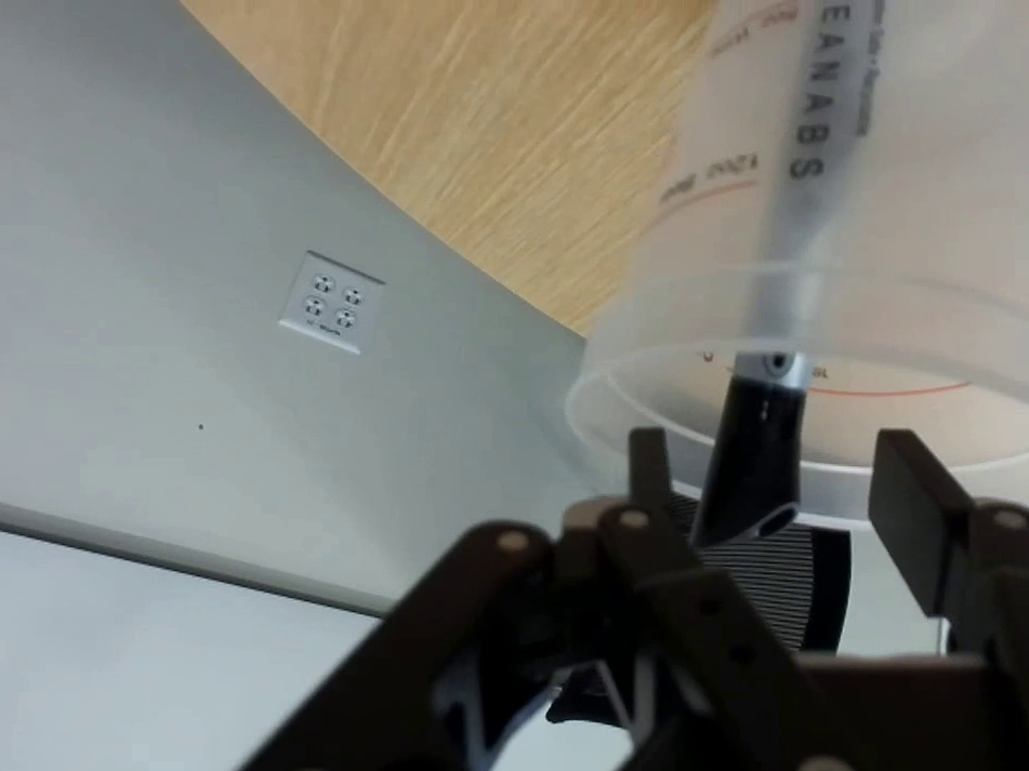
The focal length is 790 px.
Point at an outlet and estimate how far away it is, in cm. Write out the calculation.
Position in the image: (335, 293)
Edge pixels: (319, 339), (347, 267)
Apparent size = sqrt((347 - 319)^2 + (339 - 267)^2) = 77 px
Actual size ≈ 11.8 cm
Depth = focal length * actual size / apparent size = 790 * 11.8 / 77 = 121.1 cm
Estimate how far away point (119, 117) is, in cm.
106.1
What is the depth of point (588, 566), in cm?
12.1
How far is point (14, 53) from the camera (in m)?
1.01
